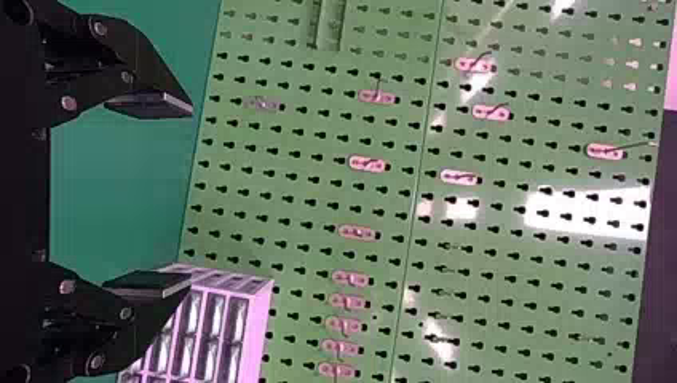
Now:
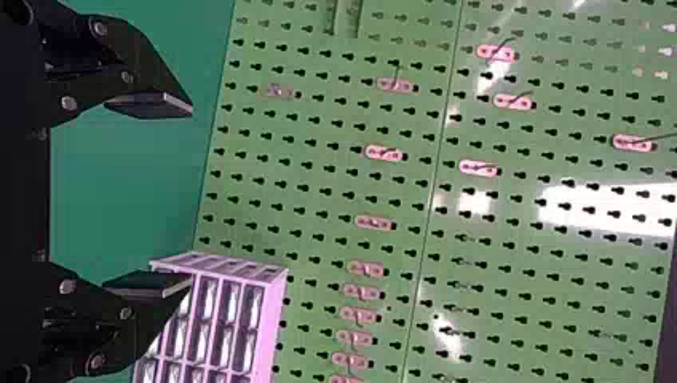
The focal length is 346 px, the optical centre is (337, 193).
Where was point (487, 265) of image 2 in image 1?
[470, 273]
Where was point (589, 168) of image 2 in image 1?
[565, 176]
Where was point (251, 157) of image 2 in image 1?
[235, 169]
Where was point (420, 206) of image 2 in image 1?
[404, 215]
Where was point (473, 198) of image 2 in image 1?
[455, 207]
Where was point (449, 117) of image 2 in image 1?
[430, 128]
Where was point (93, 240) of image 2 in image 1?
[73, 256]
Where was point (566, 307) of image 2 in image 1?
[546, 312]
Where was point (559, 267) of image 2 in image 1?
[539, 273]
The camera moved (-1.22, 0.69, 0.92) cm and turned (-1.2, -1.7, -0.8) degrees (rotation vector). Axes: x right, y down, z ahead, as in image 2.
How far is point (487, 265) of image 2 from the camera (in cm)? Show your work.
Match in image 1: (470, 273)
Lens distortion: small
With the camera's turn undone = (470, 273) rotated by (1.2, 1.7, 0.8) degrees = (480, 268)
Parallax in x = 480 - 487 = -7 px, too small to triangulate
Depth ≈ 71.8 cm
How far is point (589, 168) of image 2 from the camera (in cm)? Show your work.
Match in image 1: (565, 176)
Lens distortion: small
With the camera's turn undone = (565, 176) rotated by (1.2, 1.7, 0.8) degrees = (581, 172)
Parallax in x = 581 - 589 = -8 px, too small to triangulate
Depth ≈ 70.8 cm
